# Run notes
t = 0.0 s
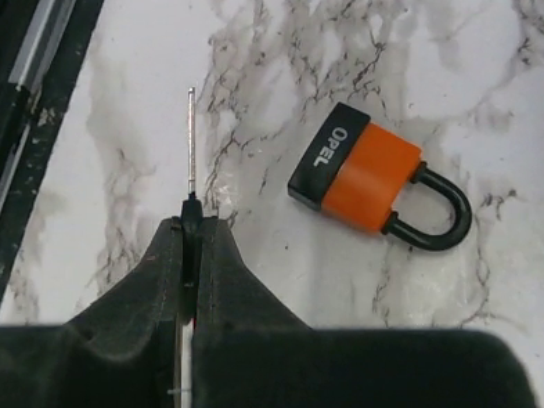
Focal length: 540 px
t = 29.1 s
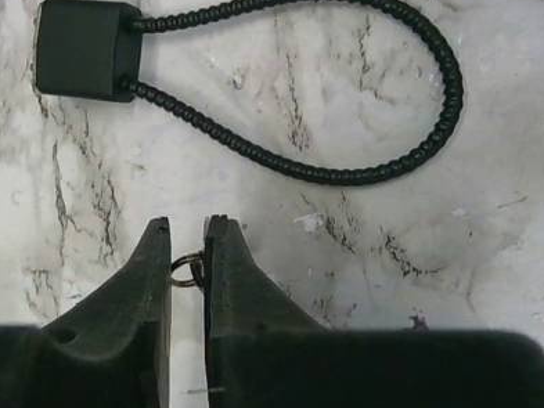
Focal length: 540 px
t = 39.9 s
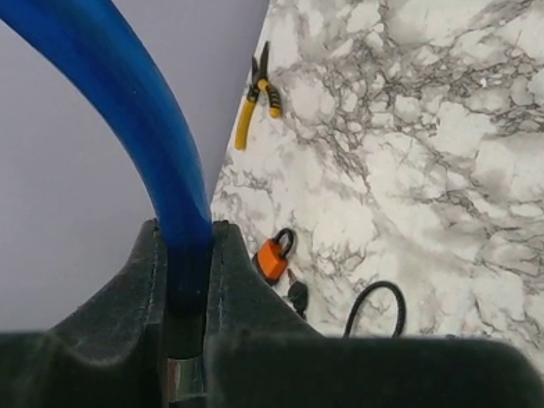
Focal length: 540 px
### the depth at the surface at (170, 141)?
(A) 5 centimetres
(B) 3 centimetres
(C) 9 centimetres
C

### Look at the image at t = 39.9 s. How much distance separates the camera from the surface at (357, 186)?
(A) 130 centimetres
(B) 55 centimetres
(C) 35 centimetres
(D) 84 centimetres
B

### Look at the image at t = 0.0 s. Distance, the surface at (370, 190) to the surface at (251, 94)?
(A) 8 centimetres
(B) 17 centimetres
A

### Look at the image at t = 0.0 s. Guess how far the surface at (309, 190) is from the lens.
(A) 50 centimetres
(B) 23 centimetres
B

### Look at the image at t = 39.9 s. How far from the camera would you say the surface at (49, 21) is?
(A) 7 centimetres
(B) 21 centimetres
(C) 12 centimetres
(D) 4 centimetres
A

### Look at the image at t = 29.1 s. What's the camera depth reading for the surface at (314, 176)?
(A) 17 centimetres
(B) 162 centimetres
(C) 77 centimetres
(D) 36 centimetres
A

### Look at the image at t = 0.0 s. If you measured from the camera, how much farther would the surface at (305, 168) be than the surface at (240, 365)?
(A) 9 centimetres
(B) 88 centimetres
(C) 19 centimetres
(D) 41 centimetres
C

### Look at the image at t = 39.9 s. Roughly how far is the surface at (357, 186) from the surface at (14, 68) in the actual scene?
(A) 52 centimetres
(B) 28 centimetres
A

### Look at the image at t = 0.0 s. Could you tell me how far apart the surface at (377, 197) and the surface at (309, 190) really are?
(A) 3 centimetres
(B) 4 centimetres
A

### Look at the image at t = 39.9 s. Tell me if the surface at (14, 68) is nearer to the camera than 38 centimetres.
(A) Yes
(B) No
B

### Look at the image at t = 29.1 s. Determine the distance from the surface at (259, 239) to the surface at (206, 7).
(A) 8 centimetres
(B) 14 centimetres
A

